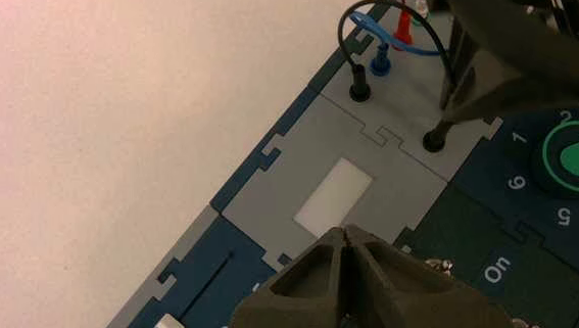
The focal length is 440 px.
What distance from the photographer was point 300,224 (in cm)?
26.9

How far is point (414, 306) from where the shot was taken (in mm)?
81

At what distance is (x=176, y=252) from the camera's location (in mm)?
274

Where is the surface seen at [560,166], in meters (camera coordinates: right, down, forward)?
(0.151, 0.001, 0.237)

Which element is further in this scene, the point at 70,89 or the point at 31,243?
the point at 70,89

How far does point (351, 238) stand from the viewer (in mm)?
125

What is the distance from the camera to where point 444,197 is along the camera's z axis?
0.262 meters

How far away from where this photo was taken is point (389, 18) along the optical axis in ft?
0.981

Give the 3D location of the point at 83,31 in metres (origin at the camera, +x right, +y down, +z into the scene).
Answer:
(-0.196, -0.127, 0.435)

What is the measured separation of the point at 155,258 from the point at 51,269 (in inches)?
3.50

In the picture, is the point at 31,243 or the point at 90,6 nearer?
the point at 31,243

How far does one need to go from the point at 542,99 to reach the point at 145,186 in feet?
1.015

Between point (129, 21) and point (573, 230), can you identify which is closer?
point (573, 230)

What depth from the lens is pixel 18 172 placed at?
0.402 meters

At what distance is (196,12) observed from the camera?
16.68 inches

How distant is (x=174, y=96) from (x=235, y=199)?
0.164 m

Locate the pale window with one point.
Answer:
(334, 199)

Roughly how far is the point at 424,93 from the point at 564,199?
0.104 meters
